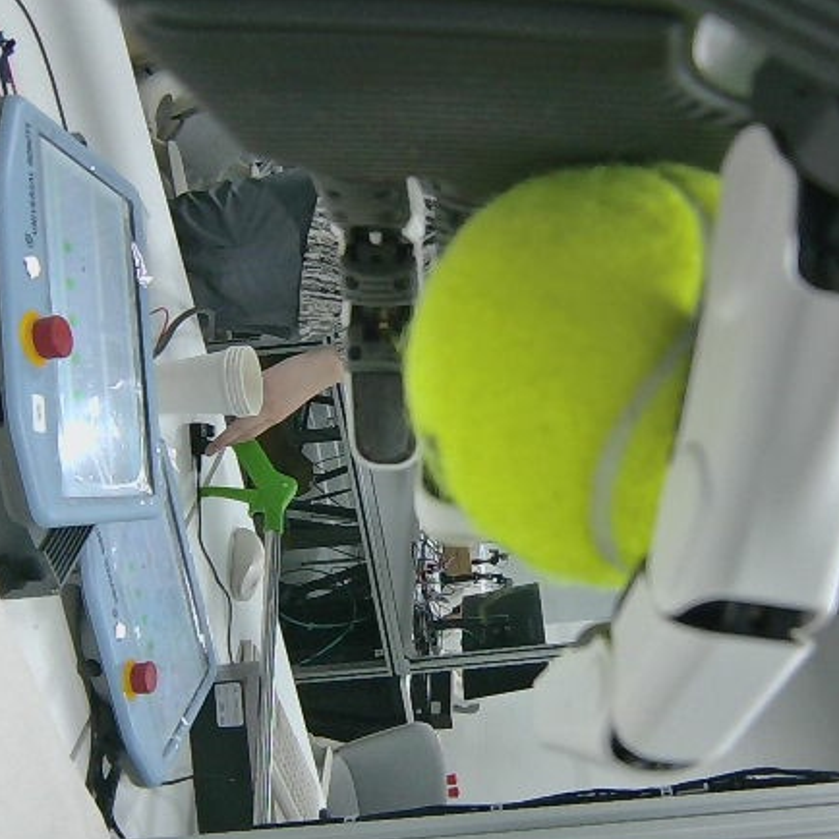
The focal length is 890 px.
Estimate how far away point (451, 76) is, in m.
0.083
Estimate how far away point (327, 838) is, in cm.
64.3
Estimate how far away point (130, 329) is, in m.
0.763
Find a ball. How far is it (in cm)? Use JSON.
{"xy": [544, 372], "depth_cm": 10.0}
